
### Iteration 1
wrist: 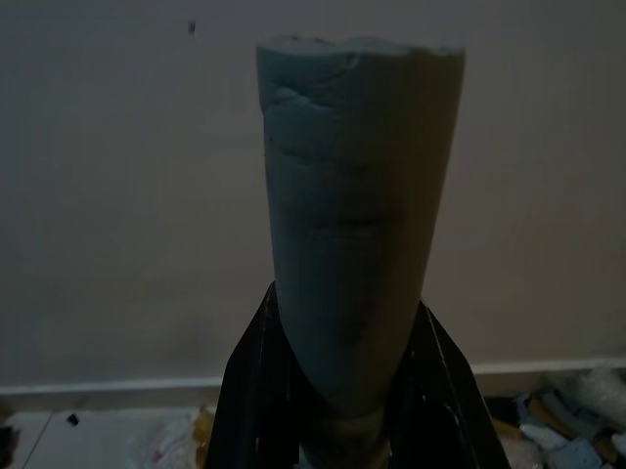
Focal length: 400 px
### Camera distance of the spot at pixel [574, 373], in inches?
23.7

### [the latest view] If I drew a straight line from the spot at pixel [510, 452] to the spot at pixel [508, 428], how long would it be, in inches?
1.7


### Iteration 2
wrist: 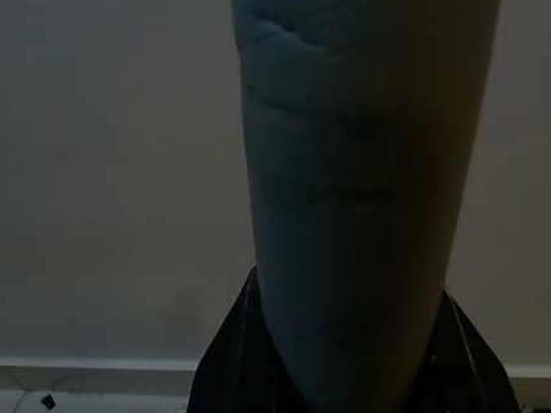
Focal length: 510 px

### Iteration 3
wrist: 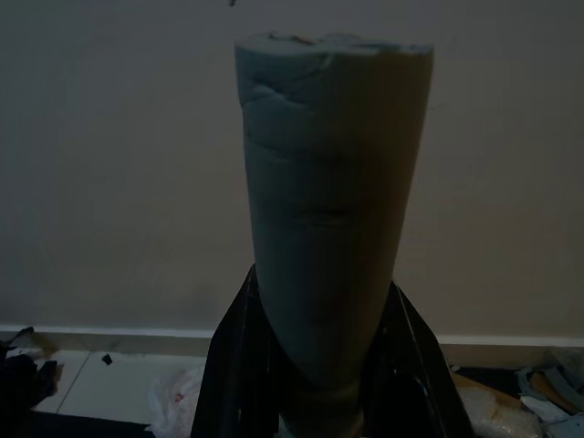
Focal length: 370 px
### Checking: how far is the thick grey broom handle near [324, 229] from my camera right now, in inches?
2.2

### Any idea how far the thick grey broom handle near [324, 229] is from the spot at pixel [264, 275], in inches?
0.6

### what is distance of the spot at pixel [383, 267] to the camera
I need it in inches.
2.4

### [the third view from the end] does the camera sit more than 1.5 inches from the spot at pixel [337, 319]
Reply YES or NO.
YES.

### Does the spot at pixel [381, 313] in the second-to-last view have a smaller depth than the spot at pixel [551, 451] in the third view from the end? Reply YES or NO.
YES.

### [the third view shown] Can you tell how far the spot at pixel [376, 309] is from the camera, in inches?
2.6

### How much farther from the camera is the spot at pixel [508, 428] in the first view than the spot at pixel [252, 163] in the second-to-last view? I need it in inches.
21.6

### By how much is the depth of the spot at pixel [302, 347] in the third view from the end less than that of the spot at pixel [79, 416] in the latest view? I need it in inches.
26.2

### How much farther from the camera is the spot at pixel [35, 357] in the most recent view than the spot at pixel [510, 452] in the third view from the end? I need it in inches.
10.0

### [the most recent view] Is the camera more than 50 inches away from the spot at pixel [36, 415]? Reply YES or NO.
NO.

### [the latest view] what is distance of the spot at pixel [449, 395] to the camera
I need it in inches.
2.4

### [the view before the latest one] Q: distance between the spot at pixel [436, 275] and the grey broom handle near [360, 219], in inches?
0.6

